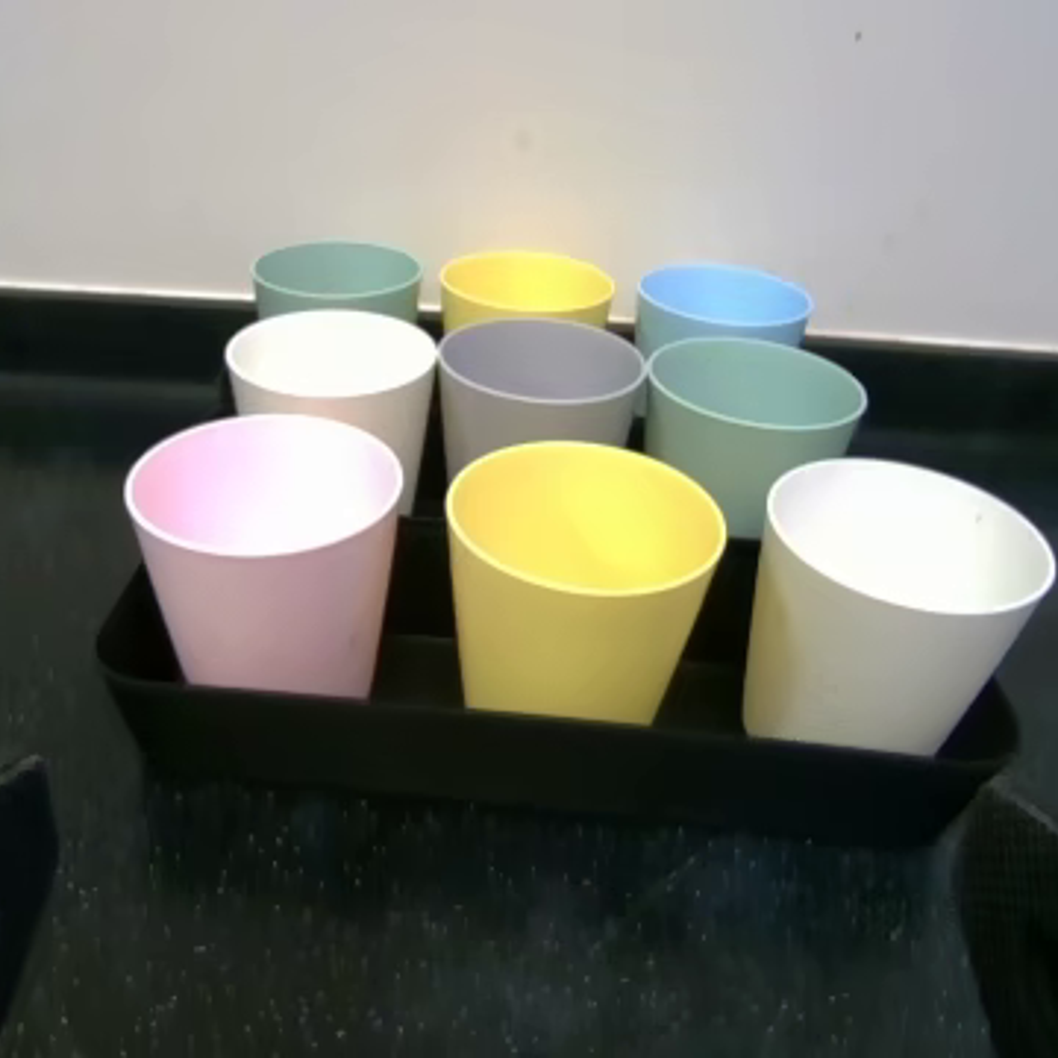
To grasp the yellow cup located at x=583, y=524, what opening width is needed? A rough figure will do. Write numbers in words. seven centimetres
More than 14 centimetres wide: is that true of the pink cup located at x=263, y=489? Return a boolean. false
